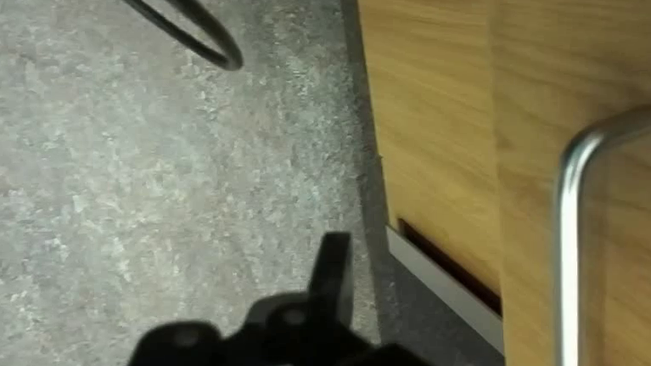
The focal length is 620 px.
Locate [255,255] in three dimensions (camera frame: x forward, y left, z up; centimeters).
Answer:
(104.9, 11.4, -11.9)

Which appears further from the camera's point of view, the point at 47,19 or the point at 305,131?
the point at 305,131

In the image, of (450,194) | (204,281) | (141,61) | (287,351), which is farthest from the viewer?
(204,281)

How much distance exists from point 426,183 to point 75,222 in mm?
493

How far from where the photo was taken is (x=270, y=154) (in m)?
1.00

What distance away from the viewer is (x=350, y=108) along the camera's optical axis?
3.345 feet

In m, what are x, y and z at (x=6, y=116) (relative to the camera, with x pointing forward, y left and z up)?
(0.836, 0.398, 0.084)

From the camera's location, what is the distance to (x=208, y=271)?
1026mm

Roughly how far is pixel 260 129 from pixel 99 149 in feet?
0.74

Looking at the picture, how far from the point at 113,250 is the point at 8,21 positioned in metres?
0.34

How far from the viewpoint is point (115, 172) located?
36.02 inches

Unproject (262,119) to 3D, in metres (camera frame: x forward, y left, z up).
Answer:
(0.972, 0.095, 0.098)

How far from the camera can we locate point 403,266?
986 mm

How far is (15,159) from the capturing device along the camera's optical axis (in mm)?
858

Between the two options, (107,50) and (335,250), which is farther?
(107,50)

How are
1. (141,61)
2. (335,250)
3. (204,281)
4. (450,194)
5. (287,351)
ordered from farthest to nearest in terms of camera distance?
(204,281) → (141,61) → (450,194) → (335,250) → (287,351)

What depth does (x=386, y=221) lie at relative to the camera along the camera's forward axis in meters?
1.09

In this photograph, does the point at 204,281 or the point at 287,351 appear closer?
the point at 287,351

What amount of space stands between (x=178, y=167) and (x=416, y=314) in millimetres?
428

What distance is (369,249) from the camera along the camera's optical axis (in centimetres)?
111.5

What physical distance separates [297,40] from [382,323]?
55.3 centimetres

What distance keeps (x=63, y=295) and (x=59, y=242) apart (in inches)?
3.23

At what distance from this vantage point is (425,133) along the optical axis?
771mm
